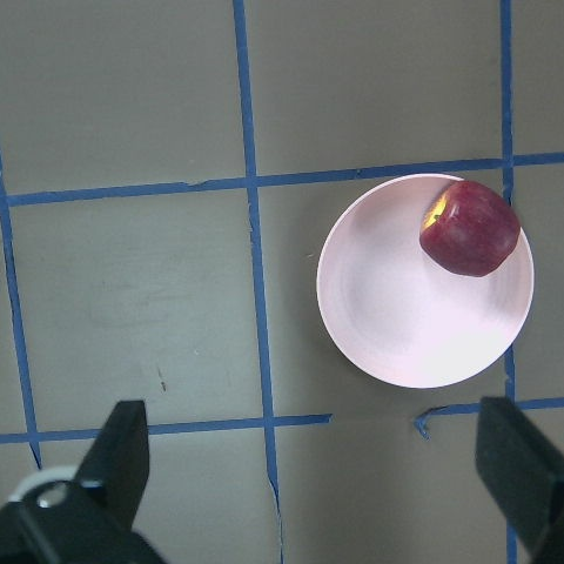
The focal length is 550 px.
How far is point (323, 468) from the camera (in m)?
0.55
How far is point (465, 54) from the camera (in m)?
0.50
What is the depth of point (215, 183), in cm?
51.7
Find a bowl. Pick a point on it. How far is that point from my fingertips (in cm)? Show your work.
Where the fingertips would meet: at (311, 413), depth ≈ 15.9 cm
Bowl: at (417, 323), depth ≈ 52.7 cm
Ahead = object depth − fingertip depth = 52.7 − 15.9 = 36.8 cm
Right of the fingertips ≈ 12.9 cm
Down from the fingertips ≈ 0.3 cm
Total distance = √(ahead² + right² + down²) = √(36.8² + 12.9² + 0.3²) = 39.0 cm
